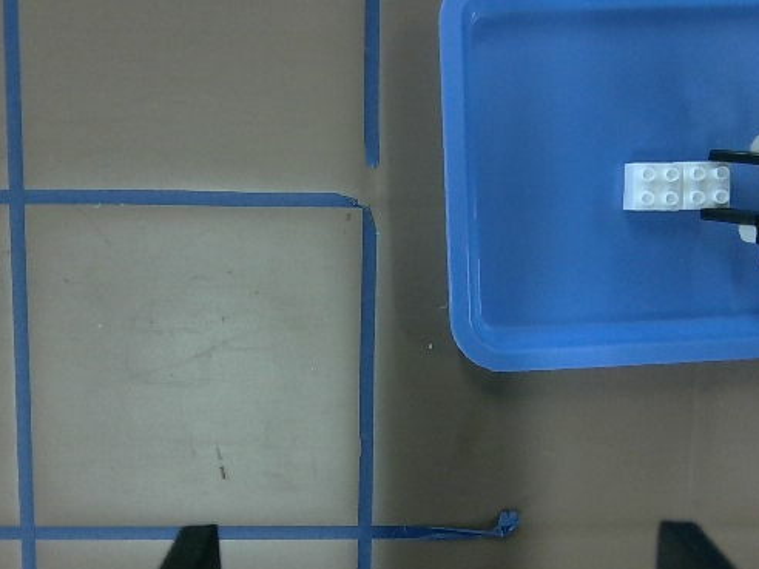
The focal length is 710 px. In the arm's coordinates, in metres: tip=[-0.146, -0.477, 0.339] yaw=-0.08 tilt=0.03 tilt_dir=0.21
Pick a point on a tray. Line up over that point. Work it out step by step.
Tray: pixel (586, 67)
Spot straight below the gripper: (388, 308)
Gap right in the image ≈ 0.138 m
Gap up in the image ≈ 0.167 m
Image right, in the arm's axes = (cos(yaw), sin(yaw)) = (cos(-0.08), sin(-0.08)) = (0.997, -0.080)
Image up, in the arm's axes = (-sin(yaw), cos(yaw)) = (0.080, 0.997)
Move = gap right × image right + gap up × image up = 0.138 × (0.997, -0.080) + 0.167 × (0.080, 0.997) = (0.151, 0.155) m
Goal = tip + move = (-0.146, -0.477) + (0.151, 0.155) = (0.005, -0.322) m
Distance to move = √(0.151² + 0.155²) = 0.216 m
Already lined up (within 0.02 m)? 0.216 ≥ 0.02, so no
